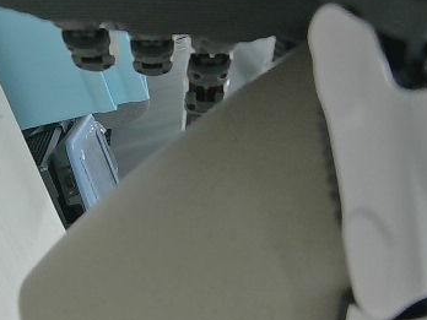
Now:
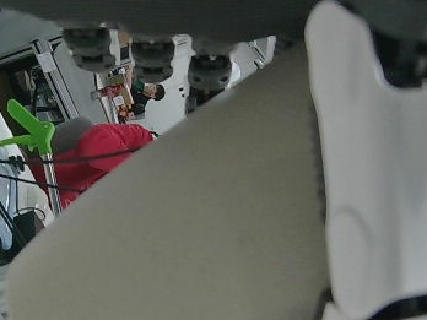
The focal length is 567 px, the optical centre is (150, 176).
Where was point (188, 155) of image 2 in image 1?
moved
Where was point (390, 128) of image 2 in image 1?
moved
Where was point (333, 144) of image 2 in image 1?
moved
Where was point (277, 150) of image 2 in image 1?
moved
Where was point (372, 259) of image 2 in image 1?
moved
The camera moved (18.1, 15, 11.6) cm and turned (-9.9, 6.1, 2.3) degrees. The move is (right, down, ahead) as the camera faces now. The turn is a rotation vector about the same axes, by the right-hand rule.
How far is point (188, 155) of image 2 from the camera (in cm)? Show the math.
In image 1: it moved, so can't triangulate
Depth by eye ~ 11.4 cm
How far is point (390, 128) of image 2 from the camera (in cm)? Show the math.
In image 1: it moved, so can't triangulate
Depth by eye ~ 7.2 cm
